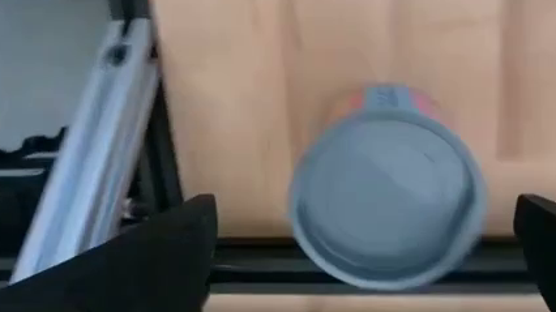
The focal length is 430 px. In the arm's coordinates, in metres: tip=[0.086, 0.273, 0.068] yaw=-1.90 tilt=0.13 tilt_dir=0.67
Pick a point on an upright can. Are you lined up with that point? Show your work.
Upright can: at (388, 202)
Spot straight below the gripper: (373, 154)
Gap right in the image ~ 0.006 m
Gap up in the image ~ -0.017 m
Image right, in the arm's axes = (cos(yaw), sin(yaw)) = (cos(-1.90), sin(-1.90)) = (-0.323, -0.946)
Image up, in the arm's axes = (-sin(yaw), cos(yaw)) = (0.946, -0.323)
Move = gap right * image right + gap up * image up = 0.006 * (-0.323, -0.946) + (-0.017) * (0.946, -0.323) = (-0.018, 0.000) m
Goal = tip + move = (0.086, 0.273) + (-0.018, 0.000) = (0.068, 0.273) m
Distance to move = sqrt((-0.018)**2 + 0.000**2) = 0.018 m
Lined up (within 0.02 m)? 0.018 < 0.02, so yes
